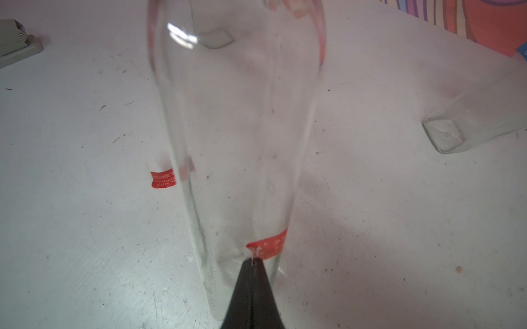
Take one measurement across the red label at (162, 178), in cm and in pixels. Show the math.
Actual span: about 2.6 cm
Edges: (153, 180), (174, 177)
Apparent span = sqrt((174 - 153)^2 + (180 - 177)^2) = 21 px
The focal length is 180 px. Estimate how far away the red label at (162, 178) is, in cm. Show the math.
Distance from the camera = focal length * actual span / apparent span = 180 * 2.6 / 21 = 22.3 cm
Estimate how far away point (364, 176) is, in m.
0.24
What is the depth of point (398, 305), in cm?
18.8
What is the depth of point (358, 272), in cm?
19.7
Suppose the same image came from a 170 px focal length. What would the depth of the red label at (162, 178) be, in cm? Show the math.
Distance from the camera = focal length * actual span / apparent span = 170 * 2.6 / 21 = 21.0 cm
